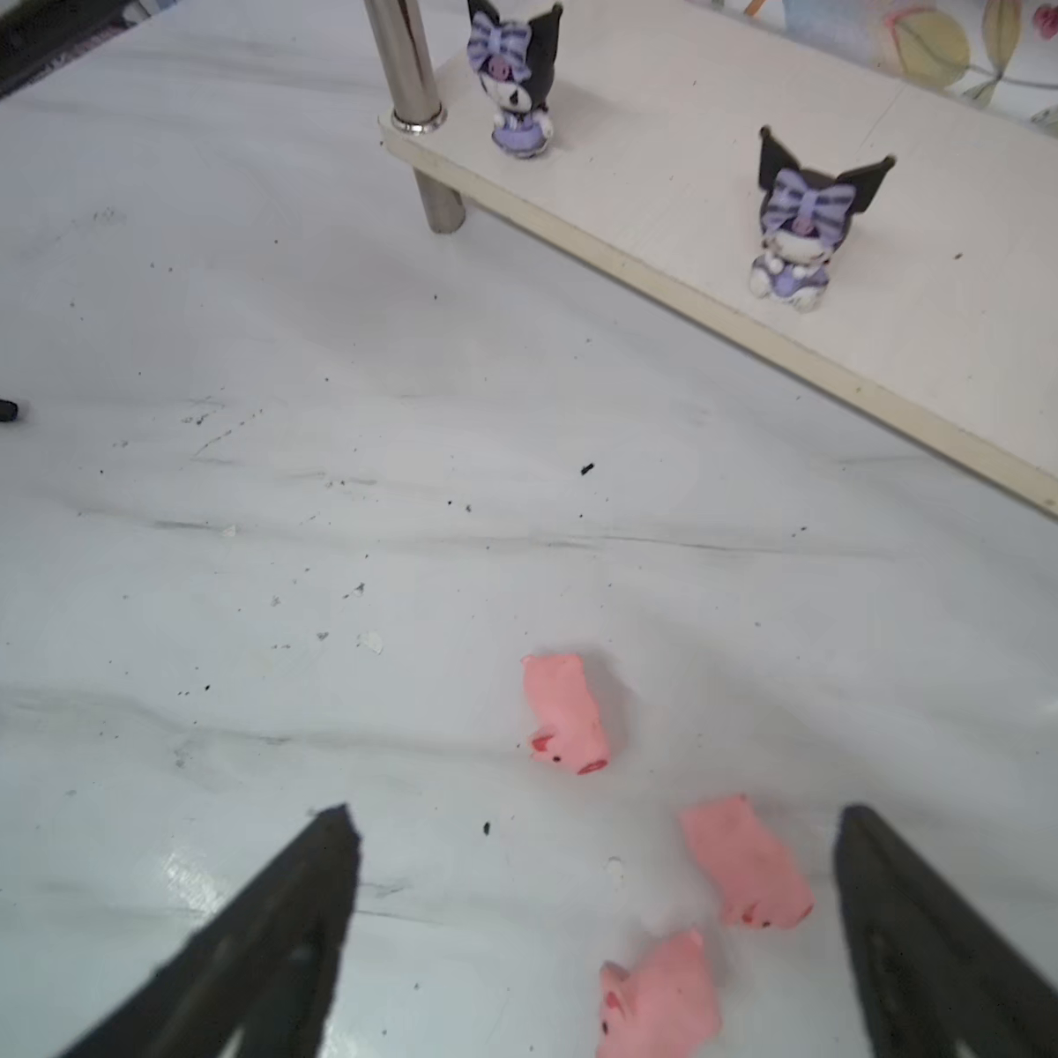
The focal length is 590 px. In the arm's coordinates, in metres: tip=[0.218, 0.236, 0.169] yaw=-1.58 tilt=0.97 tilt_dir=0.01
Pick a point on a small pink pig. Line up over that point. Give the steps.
Small pink pig: at (739, 850)
Where the gripper would land: (597, 840)
Error right in the picture ~ 0.050 m
Error up in the picture ~ -0.004 m
Picture right, in the arm's axes = (cos(yaw), sin(yaw)) = (cos(-1.58), sin(-1.58)) = (-0.009, -1.000)
Picture up, in the arm's axes = (-sin(yaw), cos(yaw)) = (1.000, -0.009)
Move = error right * picture right + error up * picture up = 0.050 * (-0.009, -1.000) + (-0.004) * (1.000, -0.009) = (-0.004, -0.050) m
Target = tip + move = (0.218, 0.236) + (-0.004, -0.050) = (0.214, 0.186) m
Distance to move = sqrt((-0.004)**2 + (-0.050)**2) = 0.050 m
Lined up to begin with (within 0.02 m)? 0.050 >= 0.02, so no
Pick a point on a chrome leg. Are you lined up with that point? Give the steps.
Chrome leg: at (404, 71)
Where the gripper would land: (597, 840)
Error right in the picture ~ -0.092 m
Error up in the picture ~ 0.322 m
Picture right, in the arm's axes = (cos(yaw), sin(yaw)) = (cos(-1.58), sin(-1.58)) = (-0.009, -1.000)
Picture up, in the arm's axes = (-sin(yaw), cos(yaw)) = (1.000, -0.009)
Move = error right * picture right + error up * picture up = -0.092 * (-0.009, -1.000) + 0.322 * (1.000, -0.009) = (0.323, 0.089) m
Target = tip + move = (0.218, 0.236) + (0.323, 0.089) = (0.541, 0.325) m
Distance to move = sqrt(0.323**2 + 0.089**2) = 0.335 m
Lined up (within 0.02 m)? 0.335 >= 0.02, so no
